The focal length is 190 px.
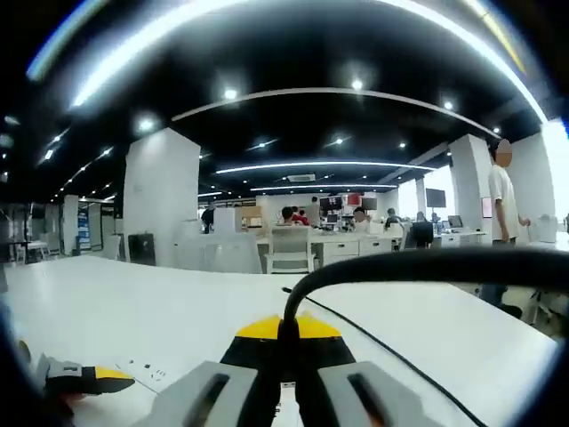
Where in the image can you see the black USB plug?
[286, 342]

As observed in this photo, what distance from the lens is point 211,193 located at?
5155 mm

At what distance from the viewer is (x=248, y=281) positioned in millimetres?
657

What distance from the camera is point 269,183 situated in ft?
16.806

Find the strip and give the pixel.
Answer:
(147,367)

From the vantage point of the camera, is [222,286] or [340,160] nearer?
[222,286]

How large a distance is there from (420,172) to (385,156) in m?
1.587

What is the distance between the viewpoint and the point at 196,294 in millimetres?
504

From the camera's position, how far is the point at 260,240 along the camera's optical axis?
2305 millimetres

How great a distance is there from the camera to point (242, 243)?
102.1 centimetres

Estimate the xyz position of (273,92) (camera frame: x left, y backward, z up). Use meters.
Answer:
(0.179, -2.008, 1.755)

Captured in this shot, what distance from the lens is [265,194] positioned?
5.162 m

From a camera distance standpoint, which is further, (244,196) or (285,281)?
(244,196)

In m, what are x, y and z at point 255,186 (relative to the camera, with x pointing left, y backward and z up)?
(0.876, -5.116, 1.097)

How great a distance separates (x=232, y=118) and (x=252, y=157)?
1791 mm

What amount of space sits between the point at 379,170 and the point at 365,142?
138.4 cm

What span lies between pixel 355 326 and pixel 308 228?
65.10 inches

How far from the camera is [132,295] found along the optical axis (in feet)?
1.361

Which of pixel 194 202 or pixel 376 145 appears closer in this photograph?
pixel 194 202
